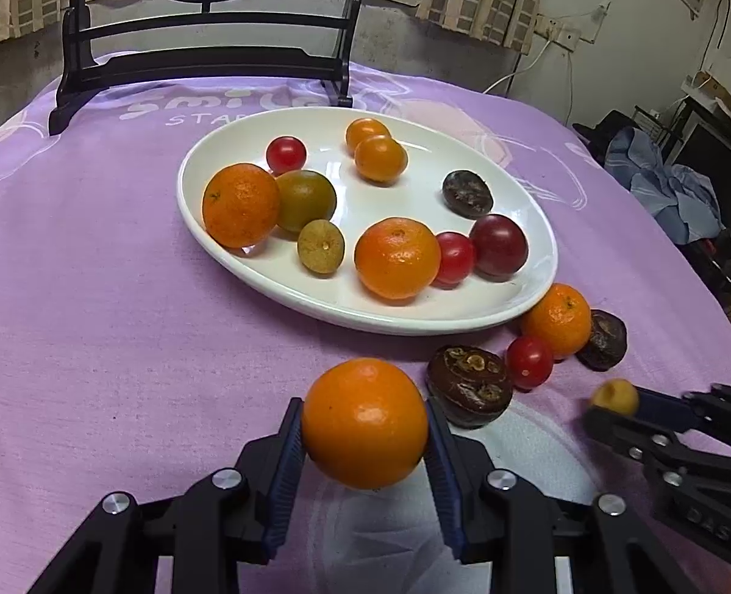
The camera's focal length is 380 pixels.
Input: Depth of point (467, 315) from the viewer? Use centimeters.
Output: Approx. 20.1 centimeters
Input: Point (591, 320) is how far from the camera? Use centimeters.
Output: Approx. 19.5 centimeters
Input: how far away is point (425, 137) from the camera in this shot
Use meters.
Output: Approx. 0.323 meters
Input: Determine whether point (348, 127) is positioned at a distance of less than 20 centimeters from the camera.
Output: Nope
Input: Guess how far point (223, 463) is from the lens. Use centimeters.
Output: Approx. 13.1 centimeters
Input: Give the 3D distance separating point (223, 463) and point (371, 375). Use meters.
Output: Approx. 0.080 meters
